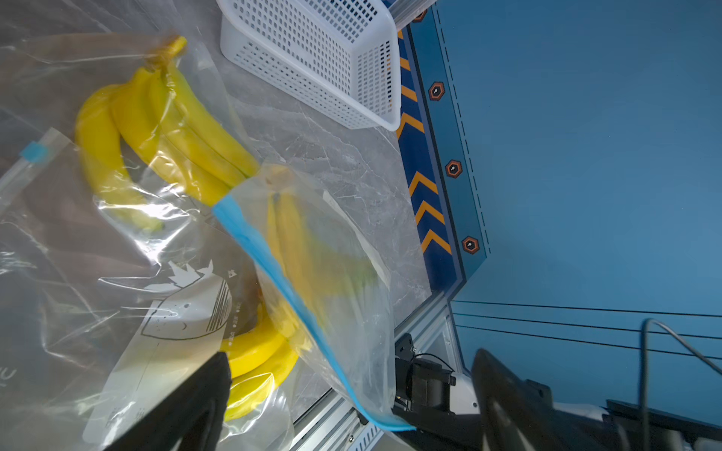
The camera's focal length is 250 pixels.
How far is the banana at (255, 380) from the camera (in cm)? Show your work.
Real size ≈ 3.1 cm
Opposite edges: (248, 372), (268, 395)
Size in pixels = √((268 − 248)² + (395 − 372)²) = 30 px
Distance from the camera = focal length × real size / size in pixels = 250 × 3.1 / 30 = 25.8 cm
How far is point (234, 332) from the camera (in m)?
0.266
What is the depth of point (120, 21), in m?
0.295
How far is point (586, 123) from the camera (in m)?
0.493
